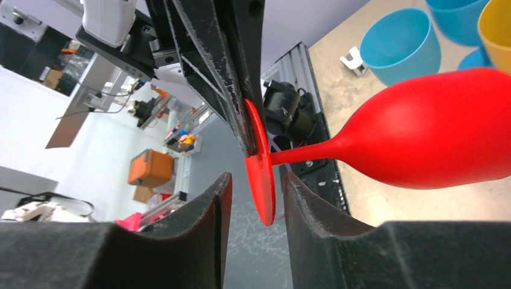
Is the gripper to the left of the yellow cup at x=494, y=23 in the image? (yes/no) yes
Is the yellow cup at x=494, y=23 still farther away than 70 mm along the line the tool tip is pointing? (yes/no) yes
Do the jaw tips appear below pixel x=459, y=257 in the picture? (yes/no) no
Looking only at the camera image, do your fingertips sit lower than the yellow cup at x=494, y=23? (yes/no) yes
